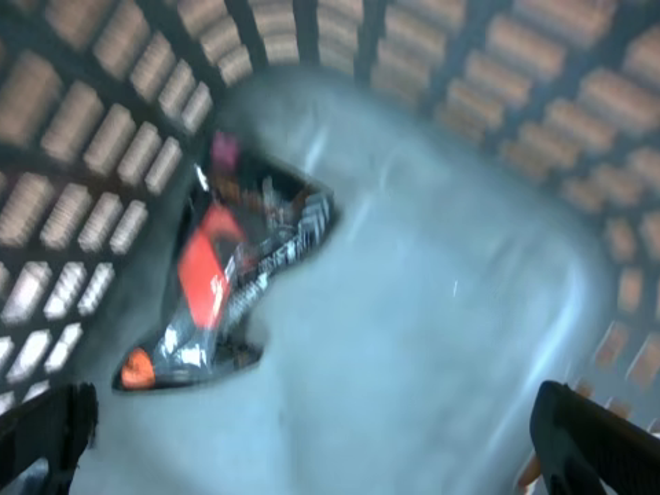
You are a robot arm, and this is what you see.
> Determine whether the point at [465, 190] or the point at [162, 98] is closer to the camera.
The point at [162, 98] is nearer the lens.
> Need depth of the point at [535, 176] from the camera. Answer in cm.
Its depth is about 23.3 centimeters.
> I want to know how far the point at [579, 440] is from the camera. Answer in cm.
That's 8.1 centimeters.
> Camera distance of the point at [373, 234] (cm)?
Roughly 24.7 centimeters.
> does the point at [613, 52] sit further than 20 centimeters away from the lens
(Y/N)
N.
> How far away from the viewer does the point at [633, 58] sit (cm)?
About 14.1 centimeters from the camera.
